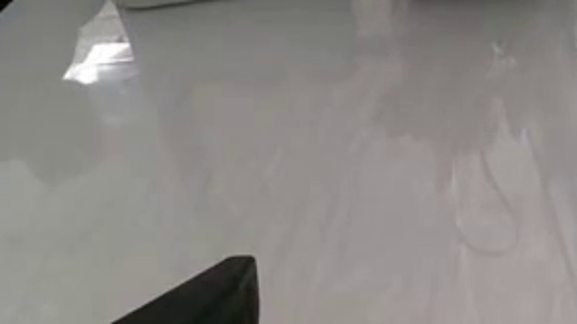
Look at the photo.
What's the length of the vector from the surface at x=174, y=314 to the surface at x=404, y=7? [cm] Leave out the unit.
Answer: 41.9
Compare the depth of the surface at x=437, y=3 and the surface at x=286, y=322. Which is farther?
Answer: surface at x=437, y=3
How much distance separates the camera from the surface at x=249, y=241? [cm] Leave out the unit.
Answer: 30.9
Depth to the surface at x=404, y=7, please. [cm] Leave out the unit.
Answer: 47.0
How much distance separates the camera from the surface at x=174, y=314? [cm] Leave out the unit.
Answer: 8.4
Is the surface at x=539, y=259 farther from the camera than the surface at x=7, y=43?
Answer: no
